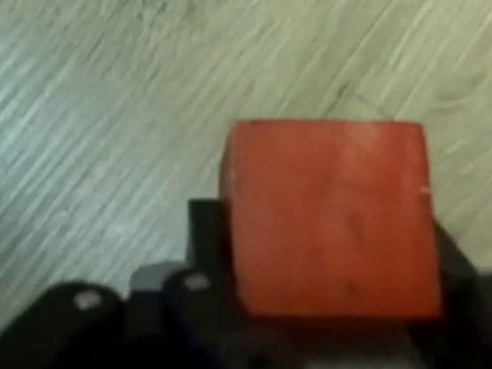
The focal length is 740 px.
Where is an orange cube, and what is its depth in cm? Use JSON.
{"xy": [336, 220], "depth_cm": 14.1}
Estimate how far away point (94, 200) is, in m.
0.20
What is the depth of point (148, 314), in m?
0.12
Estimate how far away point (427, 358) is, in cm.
14.5
